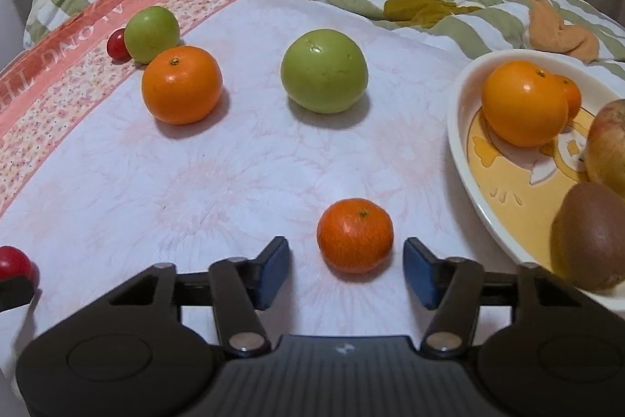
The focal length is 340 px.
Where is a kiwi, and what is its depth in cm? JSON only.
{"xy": [594, 237], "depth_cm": 13.0}
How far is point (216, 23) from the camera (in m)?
0.299
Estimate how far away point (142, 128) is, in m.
0.218
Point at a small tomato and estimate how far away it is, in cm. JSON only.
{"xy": [117, 44], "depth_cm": 25.6}
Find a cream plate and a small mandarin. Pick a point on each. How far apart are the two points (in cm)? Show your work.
Cream plate: pixel (468, 176), depth ≈ 15.8 cm
Small mandarin: pixel (355, 241), depth ≈ 14.6 cm
Gap in the image plane ≈ 6.3 cm
Depth gap = 15.8 - 14.6 = 1.2 cm
Straight-line distance = √(gap in the image plane² + depth gap²) = √(6.3² + 1.2²) = 6.4 cm
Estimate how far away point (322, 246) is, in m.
0.155
